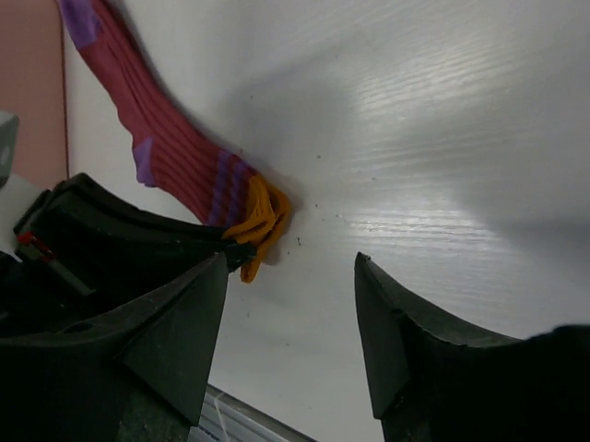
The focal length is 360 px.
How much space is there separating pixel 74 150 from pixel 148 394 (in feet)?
1.82

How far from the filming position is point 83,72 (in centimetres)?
42.2

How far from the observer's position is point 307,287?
0.26m

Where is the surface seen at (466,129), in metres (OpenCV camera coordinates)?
(0.074, -0.040, 0.162)

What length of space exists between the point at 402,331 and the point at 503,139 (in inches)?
4.58

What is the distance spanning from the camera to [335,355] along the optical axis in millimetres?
263

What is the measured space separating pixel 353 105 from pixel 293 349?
0.650ft

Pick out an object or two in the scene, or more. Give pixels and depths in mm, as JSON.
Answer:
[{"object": "bunched cuff", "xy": [263, 216], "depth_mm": 245}, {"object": "sock", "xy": [176, 152], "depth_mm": 314}]

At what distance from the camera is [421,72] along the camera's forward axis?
0.17 metres

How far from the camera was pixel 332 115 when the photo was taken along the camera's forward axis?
0.21 meters

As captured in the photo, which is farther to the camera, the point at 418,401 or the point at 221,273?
the point at 221,273

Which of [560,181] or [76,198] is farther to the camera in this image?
[76,198]

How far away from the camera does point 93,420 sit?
6.2cm

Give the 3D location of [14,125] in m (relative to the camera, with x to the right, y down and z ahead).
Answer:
(-0.152, -0.049, 0.189)

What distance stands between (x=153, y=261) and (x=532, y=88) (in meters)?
0.22

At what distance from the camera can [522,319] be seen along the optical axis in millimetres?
168

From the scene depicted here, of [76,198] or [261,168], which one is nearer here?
[76,198]

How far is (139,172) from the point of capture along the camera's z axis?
35.6cm
